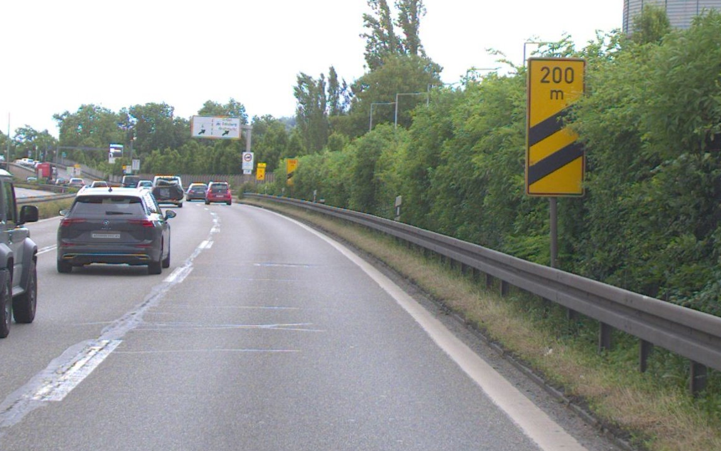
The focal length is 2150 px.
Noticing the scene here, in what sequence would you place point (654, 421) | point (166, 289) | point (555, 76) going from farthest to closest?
1. point (166, 289)
2. point (555, 76)
3. point (654, 421)

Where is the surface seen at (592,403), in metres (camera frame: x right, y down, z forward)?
(1.61, 1.23, 14.94)

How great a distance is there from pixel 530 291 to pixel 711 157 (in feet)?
27.6

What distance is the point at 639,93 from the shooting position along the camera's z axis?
66.9ft

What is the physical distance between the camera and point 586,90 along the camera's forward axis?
77.0ft

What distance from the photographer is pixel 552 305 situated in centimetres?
2186

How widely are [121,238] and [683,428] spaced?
72.7ft

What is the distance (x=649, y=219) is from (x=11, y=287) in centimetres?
610

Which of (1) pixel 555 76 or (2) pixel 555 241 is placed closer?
(1) pixel 555 76

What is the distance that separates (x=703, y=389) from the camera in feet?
46.5

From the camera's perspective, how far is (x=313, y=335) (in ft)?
72.3

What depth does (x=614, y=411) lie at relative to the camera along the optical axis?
1394cm

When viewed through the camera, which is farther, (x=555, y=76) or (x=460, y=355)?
(x=555, y=76)

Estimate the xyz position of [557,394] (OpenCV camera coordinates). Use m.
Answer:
(1.50, 1.28, 16.43)

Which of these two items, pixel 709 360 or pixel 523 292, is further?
pixel 523 292

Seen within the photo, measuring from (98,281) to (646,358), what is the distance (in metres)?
16.8

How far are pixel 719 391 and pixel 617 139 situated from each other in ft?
23.6

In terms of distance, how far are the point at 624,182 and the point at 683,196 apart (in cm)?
271

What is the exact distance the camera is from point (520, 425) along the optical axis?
562 inches

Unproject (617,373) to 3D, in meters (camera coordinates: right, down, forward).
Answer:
(1.95, 1.11, 16.34)

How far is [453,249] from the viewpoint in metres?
37.7

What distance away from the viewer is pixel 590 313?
64.6 feet

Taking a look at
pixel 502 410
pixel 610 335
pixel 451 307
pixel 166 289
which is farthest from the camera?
pixel 166 289
